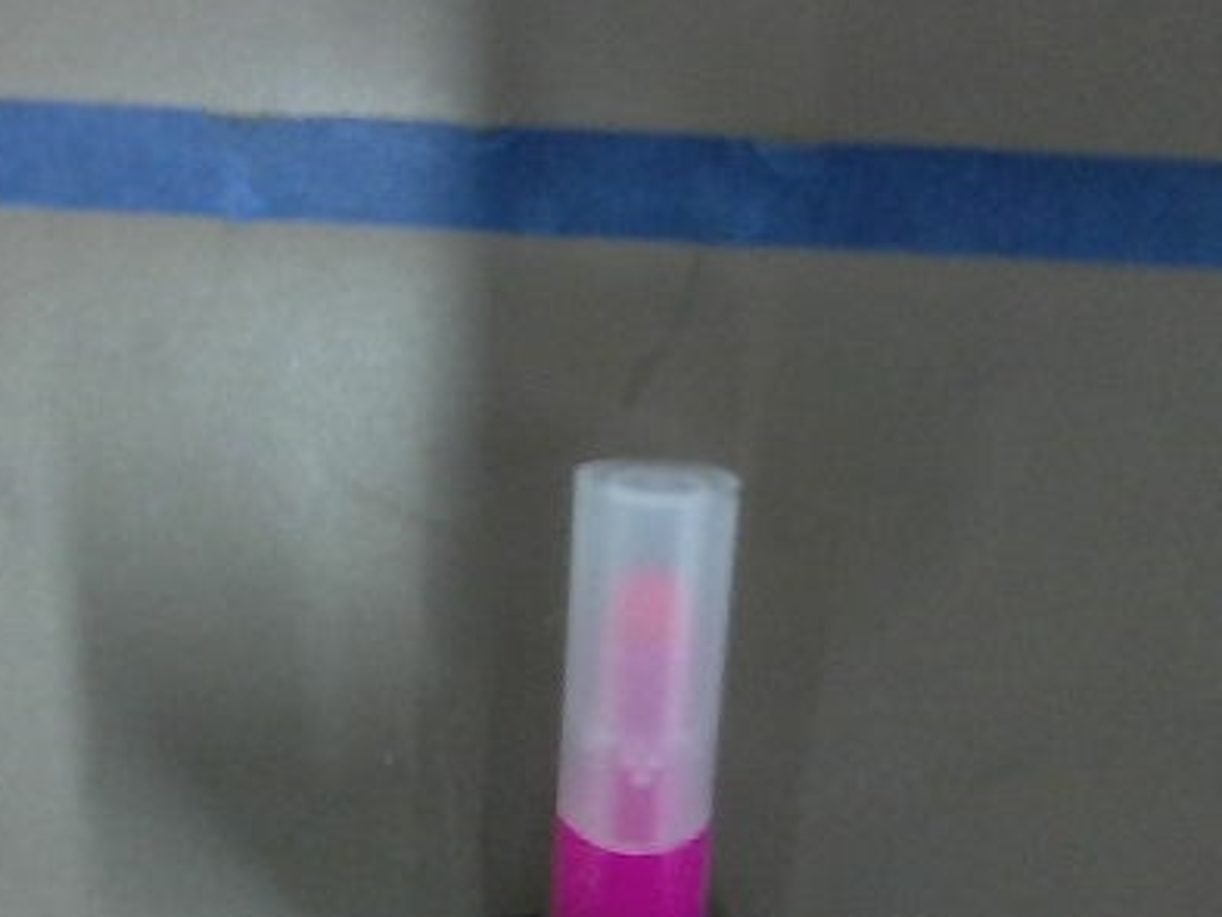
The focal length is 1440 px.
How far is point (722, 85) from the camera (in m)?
0.14
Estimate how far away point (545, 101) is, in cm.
13.6
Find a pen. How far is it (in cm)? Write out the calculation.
Position in the image: (648, 520)
Edges: (555, 846), (707, 854)
Size in the image = √((707 - 555)² + (854 - 846)²) = 152 px
Actual size ≈ 1.6 cm
Depth = focal length × actual size / size in the image = 1440 × 1.6 / 152 = 15.2 cm
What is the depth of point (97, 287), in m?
0.14
